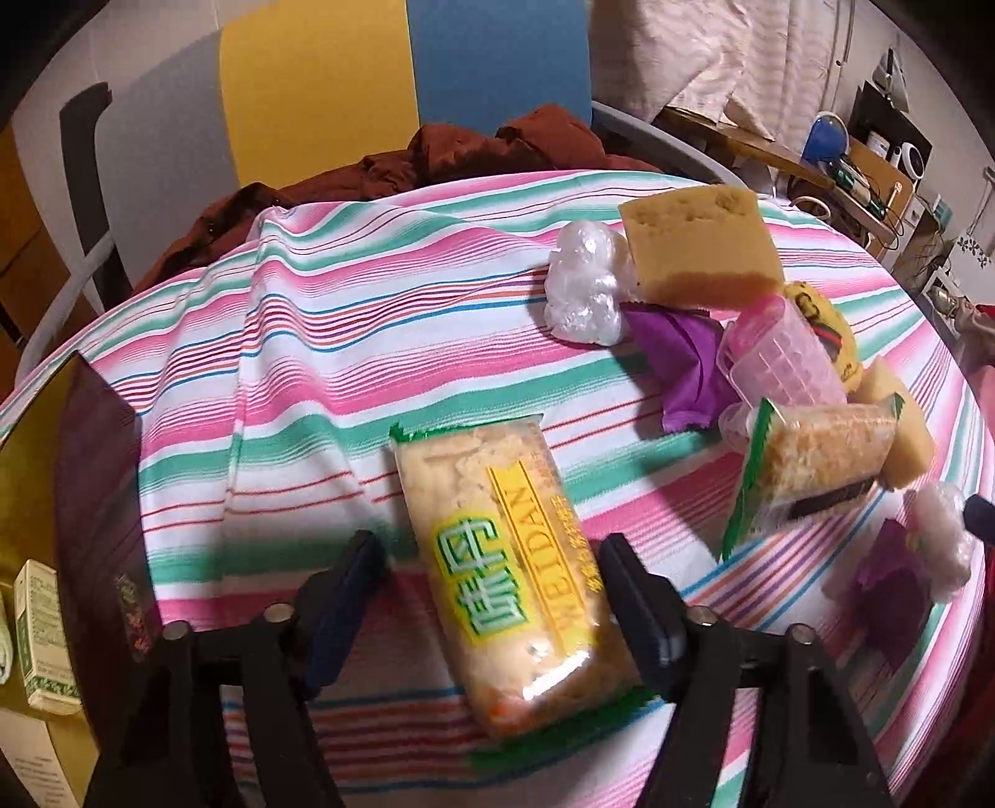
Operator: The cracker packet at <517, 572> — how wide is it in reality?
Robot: 46 mm
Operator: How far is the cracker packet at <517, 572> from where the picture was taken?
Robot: 97 mm
